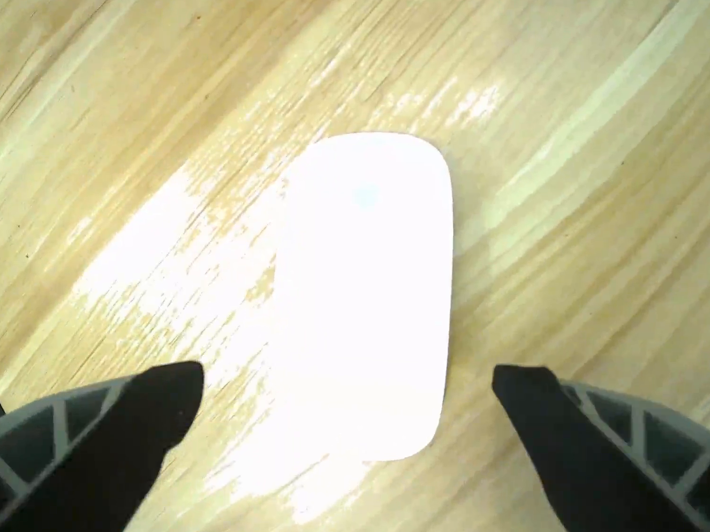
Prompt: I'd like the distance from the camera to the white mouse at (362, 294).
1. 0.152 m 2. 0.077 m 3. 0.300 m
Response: 1.

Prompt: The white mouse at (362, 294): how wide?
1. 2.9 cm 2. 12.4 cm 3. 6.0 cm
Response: 3.

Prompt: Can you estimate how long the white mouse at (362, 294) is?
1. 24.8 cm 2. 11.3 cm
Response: 2.

